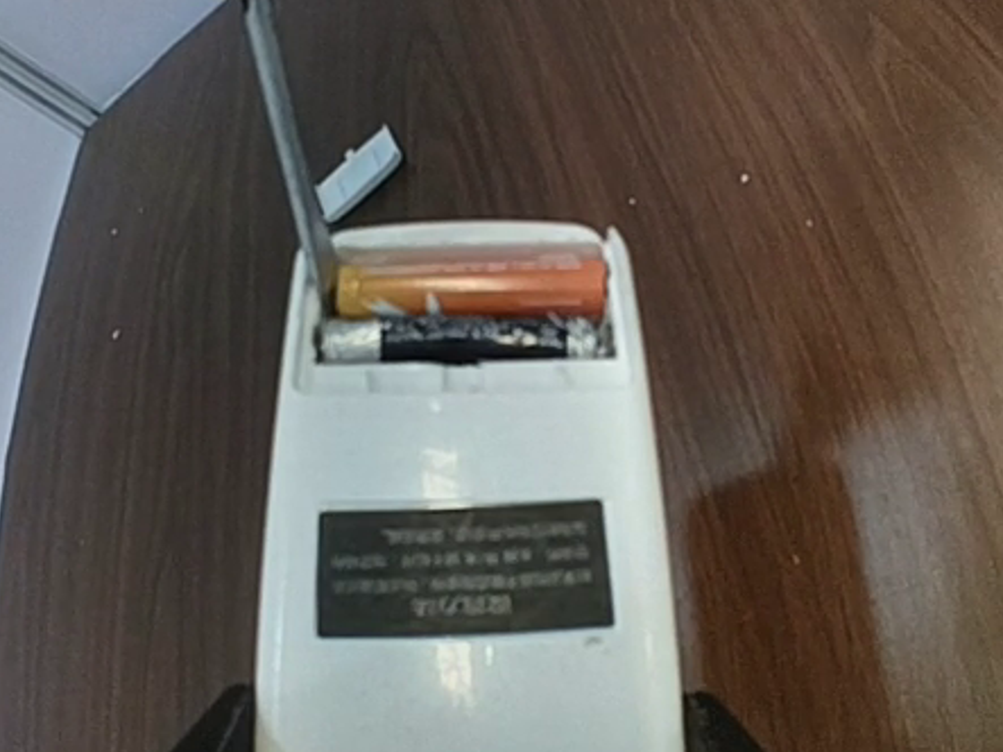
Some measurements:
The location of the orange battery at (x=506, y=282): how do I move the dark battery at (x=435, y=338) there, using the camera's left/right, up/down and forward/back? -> 11 mm to the right, 9 mm up and 6 mm forward
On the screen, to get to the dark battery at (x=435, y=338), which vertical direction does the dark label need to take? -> Up
